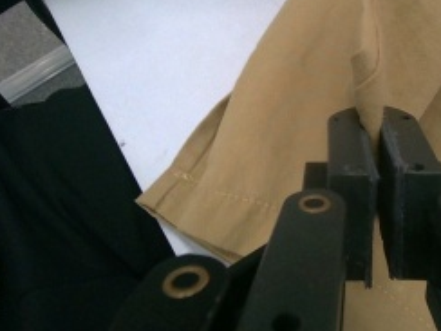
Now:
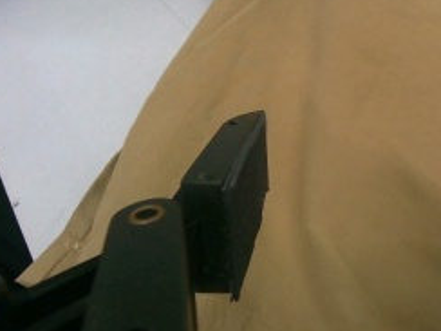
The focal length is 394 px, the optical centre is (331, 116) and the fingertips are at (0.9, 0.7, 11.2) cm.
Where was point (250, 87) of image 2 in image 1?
[340, 36]
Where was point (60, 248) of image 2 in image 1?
[171, 178]
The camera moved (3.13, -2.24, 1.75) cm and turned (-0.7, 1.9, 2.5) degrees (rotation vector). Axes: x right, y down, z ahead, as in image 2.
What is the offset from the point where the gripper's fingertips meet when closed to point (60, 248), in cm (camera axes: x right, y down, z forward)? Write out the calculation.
Same point in image 1: (171, 178)
Lens distortion: small
Without the rotation = (171, 178) rotated by (0.7, -1.9, -2.5) degrees = (159, 181)
Shift in x = 159 - 60 = 99 px
Pixels from centre = 159 - 331 = -172 px
Depth = (focal length * move right - pixels from centre * move ahead) / shift = (394 * 3.13 - (-172) * 1.75) / 99 = (1233.22 - (-301)) / 99 = 1534.22 / 99 = 15.5 cm
Right of the camera = (x - centre x) * depth / focal length = (60 - 331) * 15.5 / 394 = -10.7 cm
Down from the camera = (y - centre y) * depth / focal length = (248 - 116) * 15.5 / 394 = 5.2 cm
From the fingertips = (right, down, depth) - fingertips = (-10.7, 5.2, 15.5) - (0.9, 0.7, 11.2) = (-11.6, 4.5, 4.3) cm
Between the fingers? no
